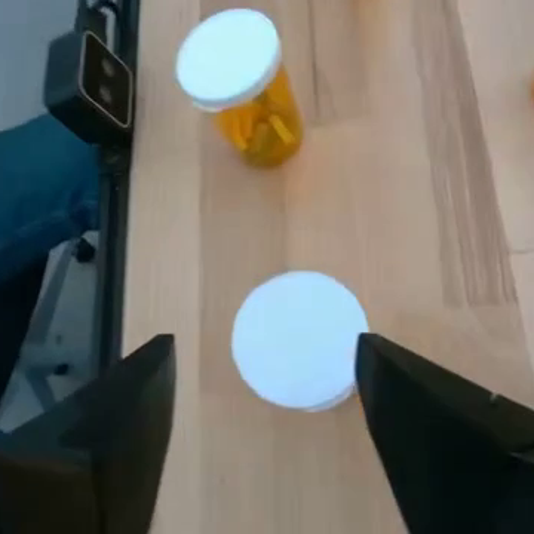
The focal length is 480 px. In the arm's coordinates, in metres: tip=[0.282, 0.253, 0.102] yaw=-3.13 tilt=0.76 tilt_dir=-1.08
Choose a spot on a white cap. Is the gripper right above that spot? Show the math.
White cap: pixel (300, 324)
Going straight down, the gripper lands at: (312, 369)
Error right in the picture: about -0.004 m
Error up in the picture: about 0.015 m
Picture right, in the arm's axes = (cos(yaw), sin(yaw)) = (cos(-3.13), sin(-3.13)) = (-1.000, -0.012)
Picture up, in the arm's axes = (-sin(yaw), cos(yaw)) = (0.012, -1.000)
Move = error right * picture right + error up * picture up = -0.004 * (-1.000, -0.012) + 0.015 * (0.012, -1.000) = (0.004, -0.015) m
Goal = tip + move = (0.282, 0.253) + (0.004, -0.015) = (0.286, 0.238) m
Length of the move = sqrt(0.004^2 + (-0.015)^2) = 0.016 m
Lined up (within 0.02 m)? 0.016 < 0.02, so yes
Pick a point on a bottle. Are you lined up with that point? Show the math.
Bottle: pixel (232, 68)
Going straight down, the gripper lands at: (312, 369)
Error right in the picture: about -0.027 m
Error up in the picture: about 0.121 m
Picture right, in the arm's axes = (cos(yaw), sin(yaw)) = (cos(-3.13), sin(-3.13)) = (-1.000, -0.012)
Picture up, in the arm's axes = (-sin(yaw), cos(yaw)) = (0.012, -1.000)
Move = error right * picture right + error up * picture up = -0.027 * (-1.000, -0.012) + 0.121 * (0.012, -1.000) = (0.028, -0.121) m
Goal = tip + move = (0.282, 0.253) + (0.028, -0.121) = (0.310, 0.132) m
Length of the move = sqrt(0.028^2 + (-0.121)^2) = 0.124 m
Lined up (within 0.02 m)? 0.124 >= 0.02, so no
